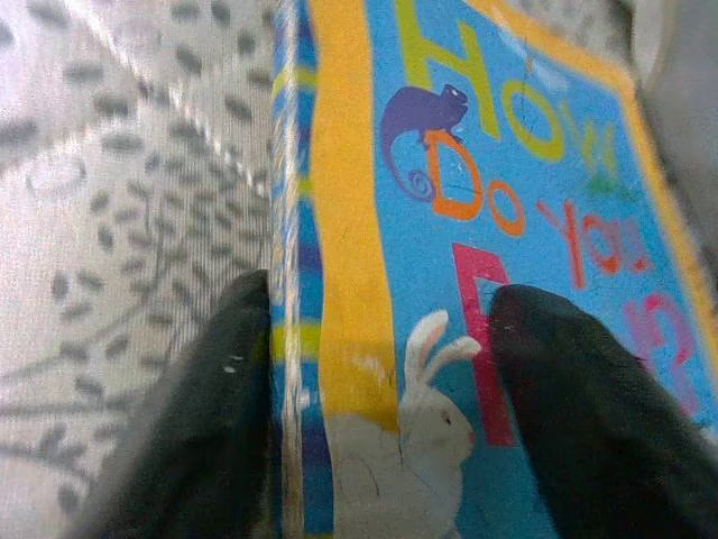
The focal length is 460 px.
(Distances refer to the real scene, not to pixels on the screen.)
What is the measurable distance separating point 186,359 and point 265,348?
0.013 m

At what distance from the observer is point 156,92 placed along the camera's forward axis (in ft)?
0.343

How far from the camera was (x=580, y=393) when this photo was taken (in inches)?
2.70

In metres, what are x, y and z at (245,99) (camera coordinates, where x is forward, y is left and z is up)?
(0.106, 0.027, 0.039)

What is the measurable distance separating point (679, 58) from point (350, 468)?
0.217 metres

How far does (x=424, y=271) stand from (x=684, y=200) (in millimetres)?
143

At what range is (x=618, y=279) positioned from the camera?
146 millimetres

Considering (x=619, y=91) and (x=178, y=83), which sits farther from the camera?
(x=619, y=91)

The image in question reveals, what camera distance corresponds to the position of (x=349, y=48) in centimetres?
11.0

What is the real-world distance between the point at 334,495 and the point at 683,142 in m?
0.191

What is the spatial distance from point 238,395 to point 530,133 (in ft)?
0.413

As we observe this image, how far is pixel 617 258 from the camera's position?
0.150 meters

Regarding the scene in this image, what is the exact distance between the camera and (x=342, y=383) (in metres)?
0.079

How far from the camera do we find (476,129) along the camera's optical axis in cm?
13.0

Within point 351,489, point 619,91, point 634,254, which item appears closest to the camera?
point 351,489

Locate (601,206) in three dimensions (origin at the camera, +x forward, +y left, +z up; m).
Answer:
(0.157, -0.084, 0.022)

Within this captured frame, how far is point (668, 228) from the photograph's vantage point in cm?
17.0

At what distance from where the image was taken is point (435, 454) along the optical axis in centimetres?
8.5

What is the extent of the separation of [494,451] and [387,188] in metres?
0.060

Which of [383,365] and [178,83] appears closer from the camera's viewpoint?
[383,365]

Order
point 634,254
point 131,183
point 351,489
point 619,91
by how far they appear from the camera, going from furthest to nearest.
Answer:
point 619,91
point 634,254
point 131,183
point 351,489

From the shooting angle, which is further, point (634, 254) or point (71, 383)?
point (634, 254)

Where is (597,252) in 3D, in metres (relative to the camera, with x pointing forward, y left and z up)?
(0.144, -0.076, 0.005)
